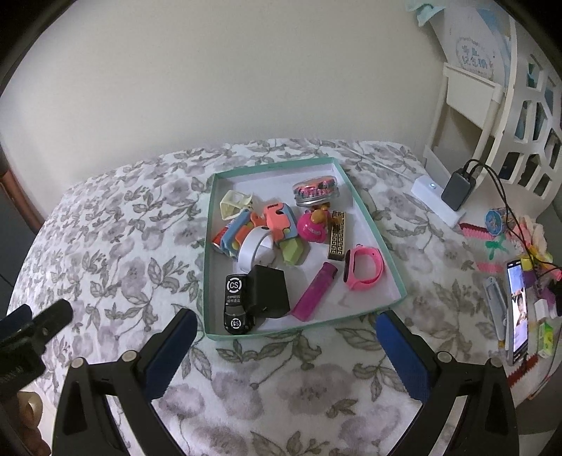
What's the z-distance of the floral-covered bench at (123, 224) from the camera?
The range from the camera to the floral-covered bench at (123, 224) is 35.9 cm.
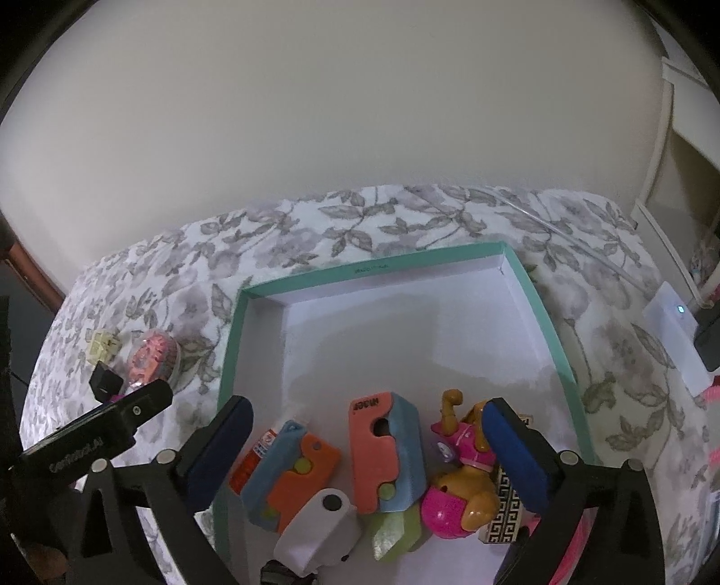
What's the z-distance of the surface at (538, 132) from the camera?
The range from the camera to the surface at (538, 132) is 24.2 cm.
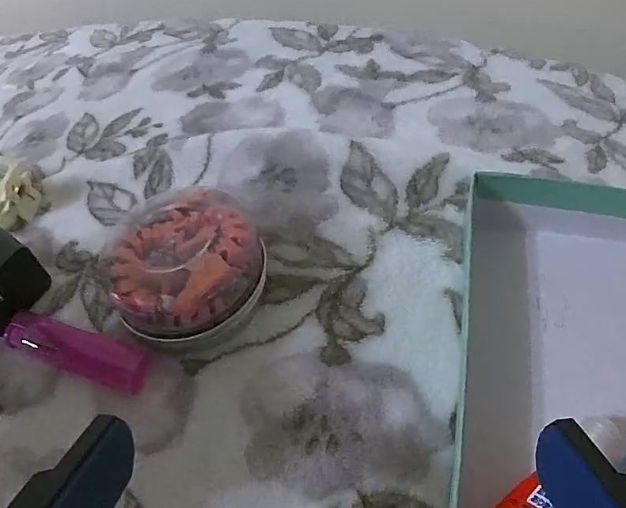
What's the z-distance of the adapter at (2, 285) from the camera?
The range from the camera to the adapter at (2, 285) is 19.9 cm.
